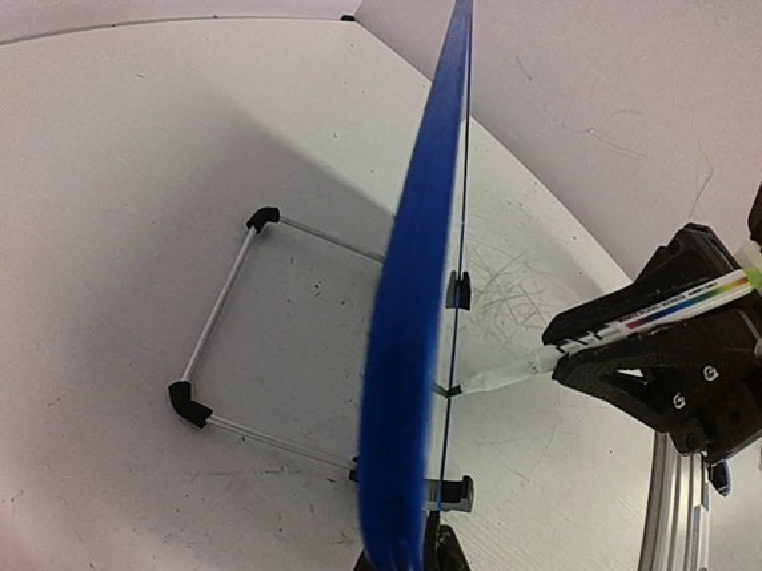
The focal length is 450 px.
(1) how far left-right is the marker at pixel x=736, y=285 relative to the hand
(1) 0.12 meters to the left
(2) 0.12 meters to the right
Solution: 2
(2) In the image seen by the wrist camera, must the arm shift upward or downward to aim at the marker?
(1) down
(2) up
Solution: 2
